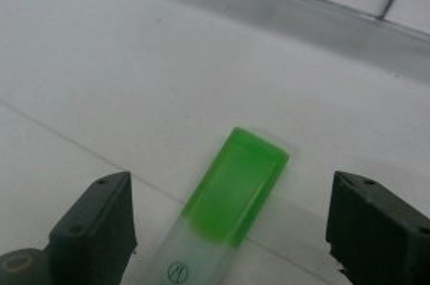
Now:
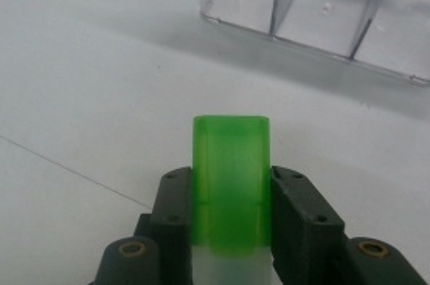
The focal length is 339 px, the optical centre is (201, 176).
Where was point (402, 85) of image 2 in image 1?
out of view
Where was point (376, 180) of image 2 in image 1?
[397, 162]
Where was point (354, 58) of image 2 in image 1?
[385, 18]
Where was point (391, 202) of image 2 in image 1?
[412, 188]
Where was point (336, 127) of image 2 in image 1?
[355, 99]
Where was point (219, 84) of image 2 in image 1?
[226, 43]
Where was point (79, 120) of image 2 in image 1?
[69, 77]
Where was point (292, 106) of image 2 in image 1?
[307, 71]
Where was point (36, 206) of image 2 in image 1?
[18, 170]
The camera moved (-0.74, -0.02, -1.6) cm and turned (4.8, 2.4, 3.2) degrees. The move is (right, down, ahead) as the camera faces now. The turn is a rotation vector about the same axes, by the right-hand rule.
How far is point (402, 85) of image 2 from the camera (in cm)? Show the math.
Match in image 1: out of view, so can't triangulate
Estimated depth ≈ 16.1 cm
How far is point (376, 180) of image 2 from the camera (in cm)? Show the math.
Match in image 1: (397, 162)
Lens distortion: small
With the camera's turn undone = (397, 162) rotated by (-4.8, -2.4, -3.2) degrees = (378, 180)
Parallax in x = 378 - 376 = 2 px, too small to triangulate
Estimated depth ≈ 14.7 cm
